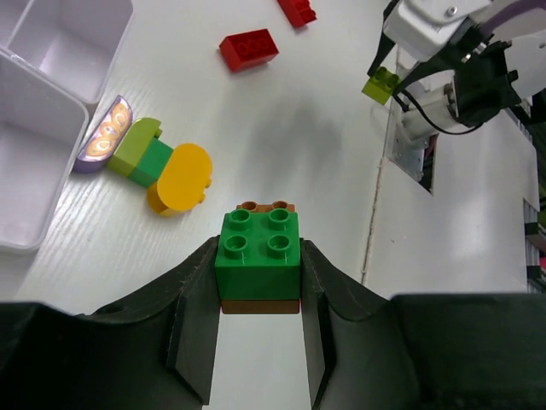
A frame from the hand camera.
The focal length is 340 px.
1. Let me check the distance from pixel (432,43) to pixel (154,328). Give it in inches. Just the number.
9
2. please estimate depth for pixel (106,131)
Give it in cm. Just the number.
25
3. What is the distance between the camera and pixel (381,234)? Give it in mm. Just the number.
463
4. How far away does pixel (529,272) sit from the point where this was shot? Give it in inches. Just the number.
29
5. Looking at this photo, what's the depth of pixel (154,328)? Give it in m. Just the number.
0.06
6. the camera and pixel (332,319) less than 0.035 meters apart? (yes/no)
no
